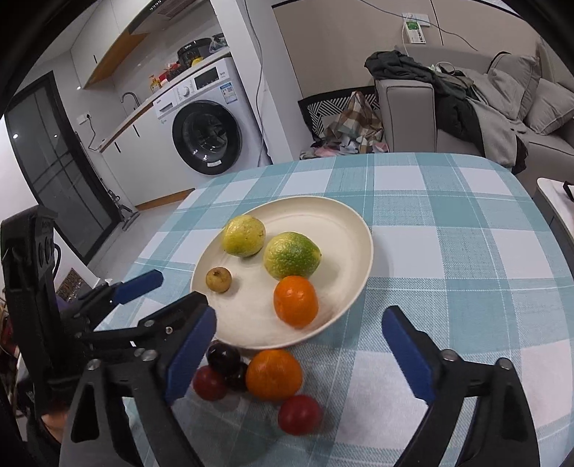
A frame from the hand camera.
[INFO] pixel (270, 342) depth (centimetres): 17.2
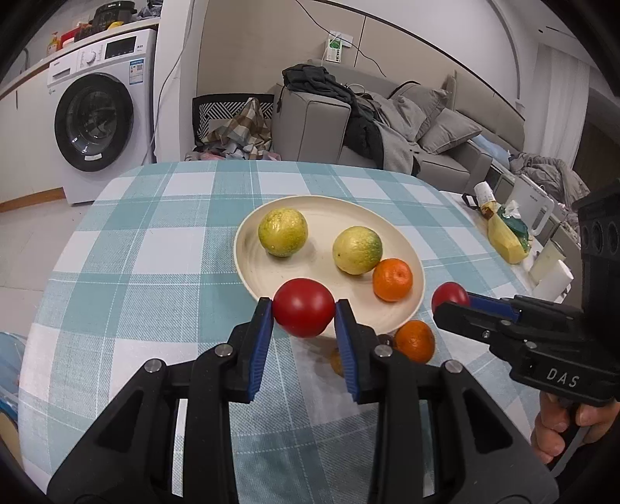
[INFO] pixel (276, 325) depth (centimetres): 19.0
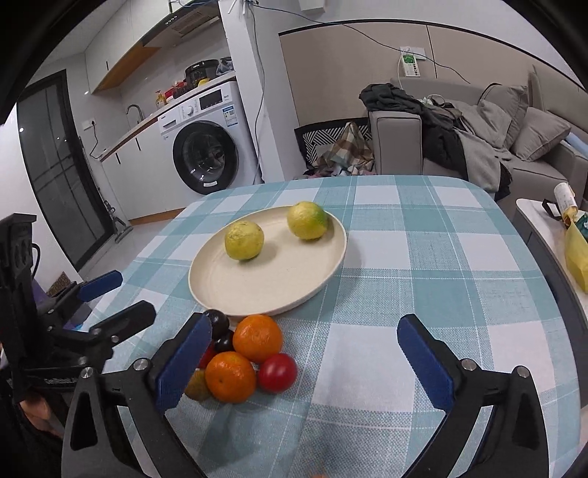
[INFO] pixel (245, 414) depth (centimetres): 14.1
